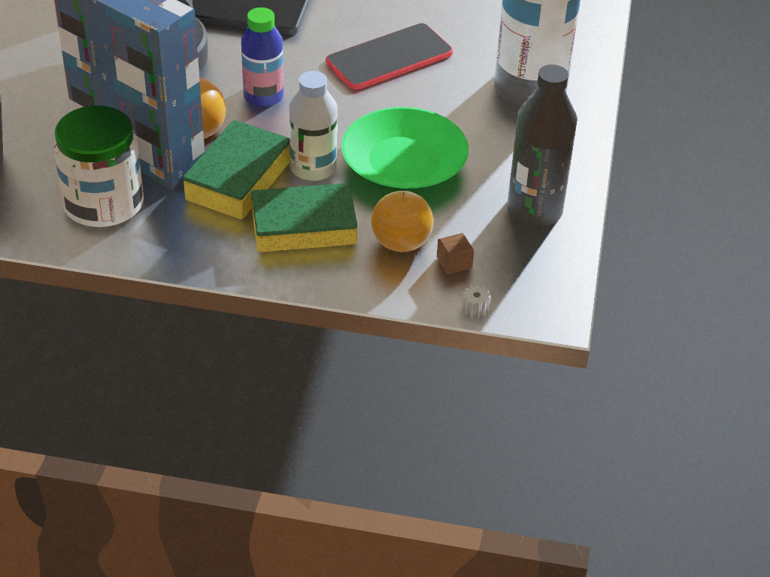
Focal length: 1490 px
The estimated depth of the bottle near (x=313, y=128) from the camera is 159 centimeters.
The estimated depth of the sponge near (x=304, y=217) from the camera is 156 centimeters.
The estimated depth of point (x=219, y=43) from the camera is 182 centimeters.
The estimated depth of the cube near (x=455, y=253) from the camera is 153 centimeters.
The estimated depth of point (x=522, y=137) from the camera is 153 centimeters.
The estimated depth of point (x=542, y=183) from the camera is 156 centimeters.
